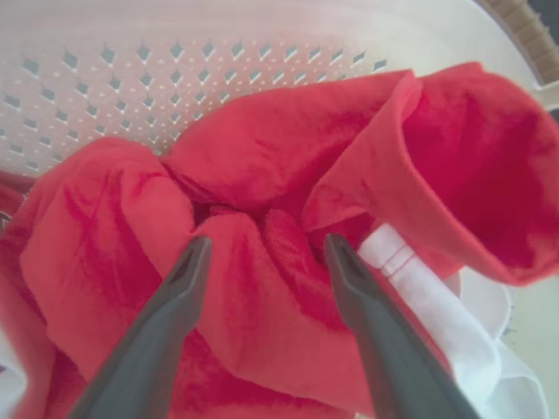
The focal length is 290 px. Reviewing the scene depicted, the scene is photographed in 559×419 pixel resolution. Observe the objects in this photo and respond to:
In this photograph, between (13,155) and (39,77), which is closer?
(39,77)

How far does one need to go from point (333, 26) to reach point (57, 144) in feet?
0.513

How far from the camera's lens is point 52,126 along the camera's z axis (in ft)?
0.470

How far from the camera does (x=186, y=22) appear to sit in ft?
0.387

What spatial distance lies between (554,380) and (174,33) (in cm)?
62.1

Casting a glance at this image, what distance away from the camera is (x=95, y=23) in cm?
10.5

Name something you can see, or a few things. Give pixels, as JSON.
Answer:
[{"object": "red clothing", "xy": [262, 151]}]

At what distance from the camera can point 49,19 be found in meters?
0.097

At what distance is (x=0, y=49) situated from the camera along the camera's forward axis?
0.099 metres

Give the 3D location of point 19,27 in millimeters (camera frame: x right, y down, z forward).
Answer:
(-91, -64, 95)

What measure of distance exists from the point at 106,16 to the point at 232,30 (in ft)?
0.162

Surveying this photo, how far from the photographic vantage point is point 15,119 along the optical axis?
0.130 m

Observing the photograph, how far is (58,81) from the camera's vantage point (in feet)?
0.402

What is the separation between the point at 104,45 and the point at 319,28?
3.64 inches

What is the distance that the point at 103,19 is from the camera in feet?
0.343

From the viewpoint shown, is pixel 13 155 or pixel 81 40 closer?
pixel 81 40

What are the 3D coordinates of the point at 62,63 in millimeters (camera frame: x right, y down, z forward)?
(-90, -61, 115)
